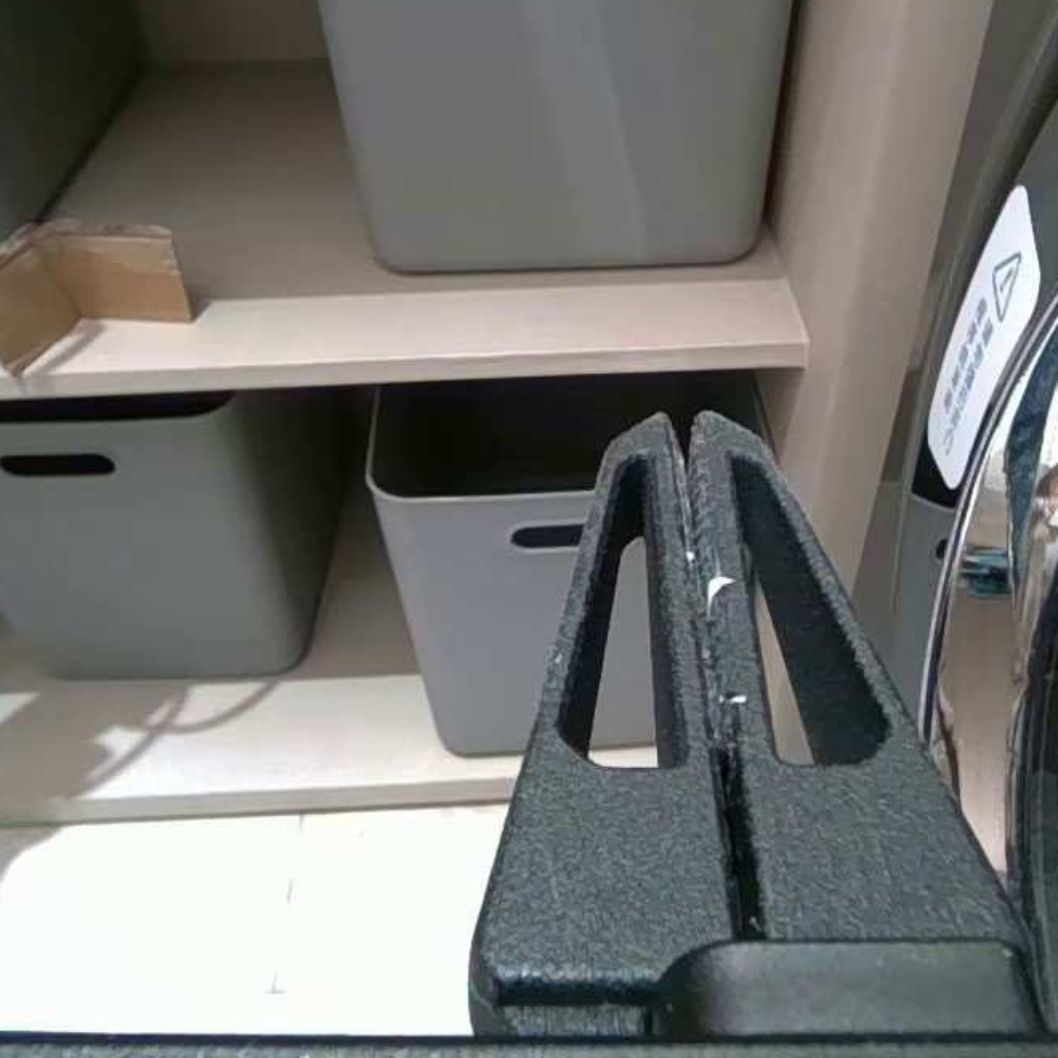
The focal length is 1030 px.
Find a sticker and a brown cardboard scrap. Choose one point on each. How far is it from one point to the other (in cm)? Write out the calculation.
Sticker: at (1004, 286), depth ≈ 29.1 cm
Brown cardboard scrap: at (71, 270), depth ≈ 54.6 cm
Difference in the image plane ≈ 40.3 cm
Depth difference = 54.6 − 29.1 = 25.5 cm
Distance = √(difference in the image plane² + depth difference²) = √(40.3² + 25.5²) = 47.7 cm
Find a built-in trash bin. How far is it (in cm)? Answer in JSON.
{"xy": [135, 510], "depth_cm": 72.0}
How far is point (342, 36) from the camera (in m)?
0.494
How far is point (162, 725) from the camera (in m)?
0.832
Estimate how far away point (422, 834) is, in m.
0.804
